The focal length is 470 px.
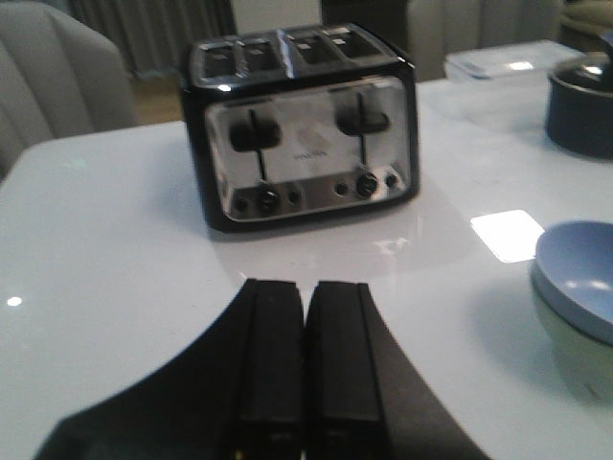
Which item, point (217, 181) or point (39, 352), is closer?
point (39, 352)

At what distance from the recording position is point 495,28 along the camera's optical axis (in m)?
1.678

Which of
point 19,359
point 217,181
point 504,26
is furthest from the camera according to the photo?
point 504,26

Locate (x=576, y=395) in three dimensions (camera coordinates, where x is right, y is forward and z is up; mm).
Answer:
(196, 346, -136)

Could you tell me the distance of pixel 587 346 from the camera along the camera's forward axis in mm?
321

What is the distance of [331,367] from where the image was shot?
0.083m

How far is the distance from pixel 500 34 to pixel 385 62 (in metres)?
1.403

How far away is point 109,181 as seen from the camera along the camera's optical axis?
2.335 feet

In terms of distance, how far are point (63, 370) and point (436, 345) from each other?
31.8 cm

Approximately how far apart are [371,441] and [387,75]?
45.6 centimetres

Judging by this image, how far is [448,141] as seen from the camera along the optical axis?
730 mm

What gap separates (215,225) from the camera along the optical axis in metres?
0.540

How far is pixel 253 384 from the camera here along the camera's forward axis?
3.08 inches

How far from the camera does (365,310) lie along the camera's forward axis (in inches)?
4.02

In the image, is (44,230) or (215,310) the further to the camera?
(44,230)

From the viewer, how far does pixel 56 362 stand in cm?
41.5

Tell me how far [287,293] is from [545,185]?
0.579 metres

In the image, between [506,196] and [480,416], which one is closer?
[480,416]

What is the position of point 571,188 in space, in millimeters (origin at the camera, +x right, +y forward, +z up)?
(326, 585, 25)

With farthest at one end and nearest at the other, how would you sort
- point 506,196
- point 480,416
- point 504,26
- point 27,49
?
point 504,26, point 27,49, point 506,196, point 480,416

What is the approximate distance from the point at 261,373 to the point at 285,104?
0.423 metres

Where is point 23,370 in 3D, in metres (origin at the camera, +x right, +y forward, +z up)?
(-0.247, 0.411, -0.140)

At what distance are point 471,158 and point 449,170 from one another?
0.047 m
